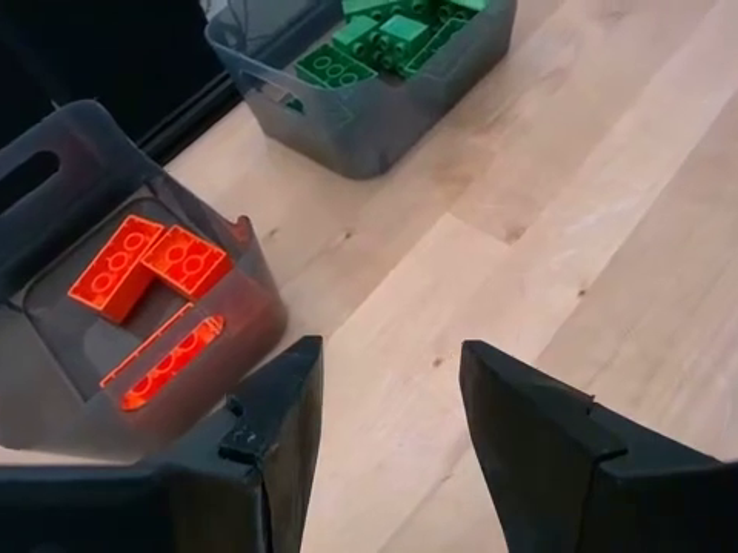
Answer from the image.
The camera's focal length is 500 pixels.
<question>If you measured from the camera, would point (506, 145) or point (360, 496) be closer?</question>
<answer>Point (360, 496).</answer>
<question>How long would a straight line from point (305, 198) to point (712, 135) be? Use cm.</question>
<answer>25.0cm.</answer>
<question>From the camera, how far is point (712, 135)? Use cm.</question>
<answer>30.4cm.</answer>
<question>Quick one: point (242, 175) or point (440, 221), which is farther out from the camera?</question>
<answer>Point (242, 175).</answer>
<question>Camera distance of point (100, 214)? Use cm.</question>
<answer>35.0cm.</answer>
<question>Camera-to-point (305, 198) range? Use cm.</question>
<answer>33.3cm.</answer>
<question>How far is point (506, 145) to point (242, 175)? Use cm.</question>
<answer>18.3cm.</answer>
